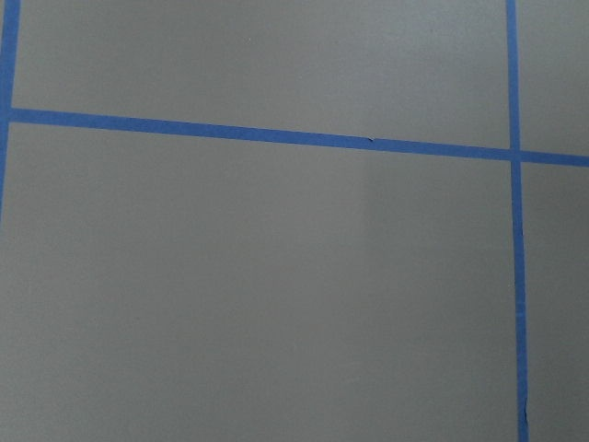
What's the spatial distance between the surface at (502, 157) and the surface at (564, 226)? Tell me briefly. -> 8.5 cm
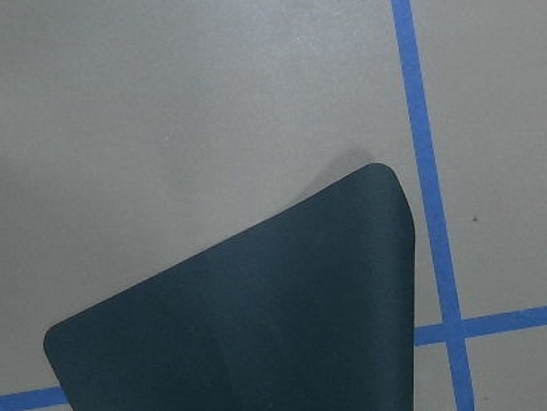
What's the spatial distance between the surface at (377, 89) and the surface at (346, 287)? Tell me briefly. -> 10.8 cm
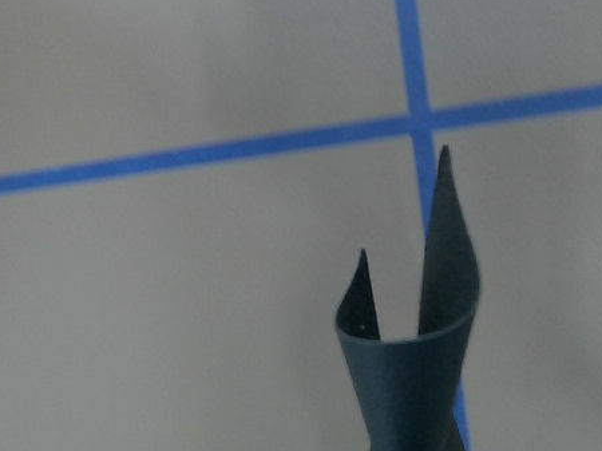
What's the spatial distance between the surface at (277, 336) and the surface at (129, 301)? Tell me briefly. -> 8.6 cm
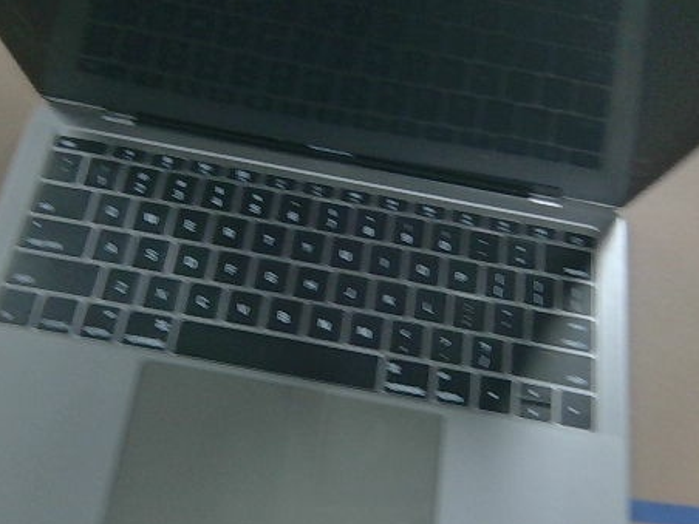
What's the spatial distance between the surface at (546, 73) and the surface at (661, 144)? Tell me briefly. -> 6.7 cm
